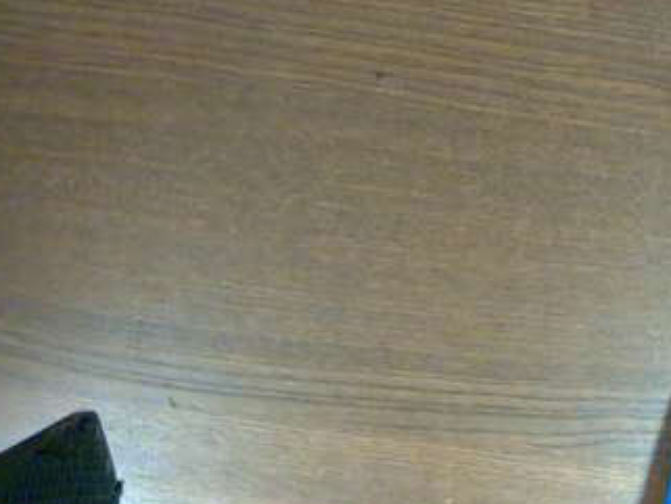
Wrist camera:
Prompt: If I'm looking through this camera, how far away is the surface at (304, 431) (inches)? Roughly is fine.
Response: 15 inches

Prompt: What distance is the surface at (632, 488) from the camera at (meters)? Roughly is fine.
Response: 0.35 meters

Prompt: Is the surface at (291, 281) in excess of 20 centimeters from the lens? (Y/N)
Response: Y

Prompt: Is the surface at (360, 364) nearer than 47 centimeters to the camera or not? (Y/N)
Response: Y

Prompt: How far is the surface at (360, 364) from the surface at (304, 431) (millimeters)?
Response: 49 millimeters

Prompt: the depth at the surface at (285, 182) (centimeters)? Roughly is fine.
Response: 35 centimeters

